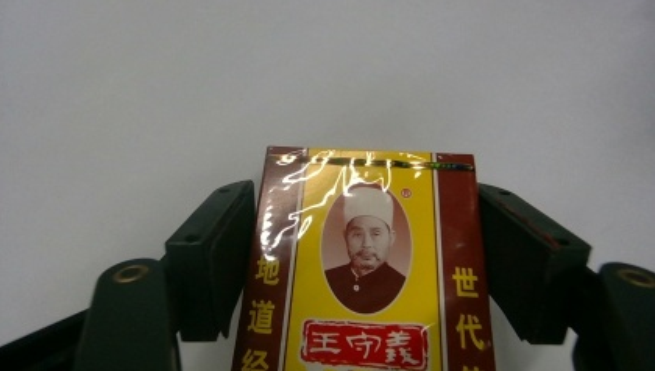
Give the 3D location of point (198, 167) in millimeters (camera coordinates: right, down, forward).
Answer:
(-47, -7, 123)

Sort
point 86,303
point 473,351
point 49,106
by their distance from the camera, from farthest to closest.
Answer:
point 49,106, point 86,303, point 473,351

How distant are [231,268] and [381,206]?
0.036 m

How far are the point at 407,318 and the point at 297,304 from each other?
0.080ft

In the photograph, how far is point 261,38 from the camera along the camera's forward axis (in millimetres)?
146

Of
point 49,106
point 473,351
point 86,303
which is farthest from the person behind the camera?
point 49,106

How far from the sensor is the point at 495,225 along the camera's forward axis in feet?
0.254

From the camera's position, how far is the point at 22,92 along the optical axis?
0.460ft

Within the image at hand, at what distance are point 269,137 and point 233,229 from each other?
57 millimetres

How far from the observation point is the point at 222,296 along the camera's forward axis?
0.231 ft

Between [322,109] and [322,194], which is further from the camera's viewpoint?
[322,109]

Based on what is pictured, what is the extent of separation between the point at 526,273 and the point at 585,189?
6.7 cm

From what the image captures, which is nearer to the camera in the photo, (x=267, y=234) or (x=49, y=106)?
(x=267, y=234)

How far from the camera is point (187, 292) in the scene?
0.217 ft

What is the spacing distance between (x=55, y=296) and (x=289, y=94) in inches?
4.13

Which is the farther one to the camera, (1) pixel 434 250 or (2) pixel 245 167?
(2) pixel 245 167

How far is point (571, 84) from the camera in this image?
5.11 inches

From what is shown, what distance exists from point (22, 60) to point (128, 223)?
9.9cm

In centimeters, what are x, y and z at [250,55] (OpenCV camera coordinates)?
(-3.3, -5.5, 14.3)

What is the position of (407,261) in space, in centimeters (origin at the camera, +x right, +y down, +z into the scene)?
(1.8, 1.7, 7.4)

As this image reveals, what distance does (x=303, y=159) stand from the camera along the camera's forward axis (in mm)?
84

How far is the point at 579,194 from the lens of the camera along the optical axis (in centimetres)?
11.3

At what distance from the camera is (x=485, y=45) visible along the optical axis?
0.139 metres
